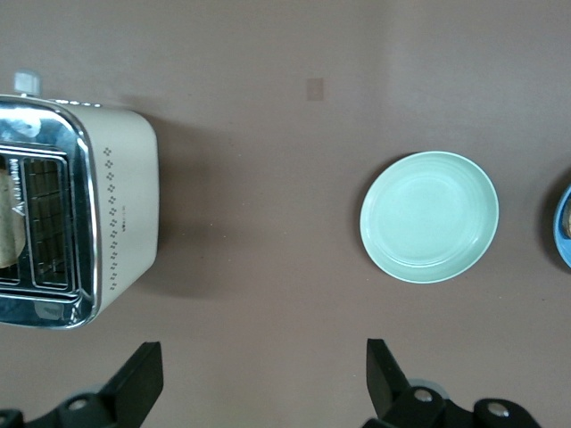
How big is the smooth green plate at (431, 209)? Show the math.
True size ≈ 19.9 cm
Edge pixels: (360, 217), (498, 217)
Size in pixels = 498 - 360 = 138 px
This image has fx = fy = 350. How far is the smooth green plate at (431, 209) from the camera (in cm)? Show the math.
Depth = focal length × true size / size in pixels = 350 × 19.9 / 138 = 50.5 cm
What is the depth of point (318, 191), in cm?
51.6
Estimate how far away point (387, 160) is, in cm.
50.1
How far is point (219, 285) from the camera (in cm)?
55.9
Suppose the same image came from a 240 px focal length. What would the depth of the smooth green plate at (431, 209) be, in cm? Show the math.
Depth = focal length × true size / size in pixels = 240 × 19.9 / 138 = 34.6 cm
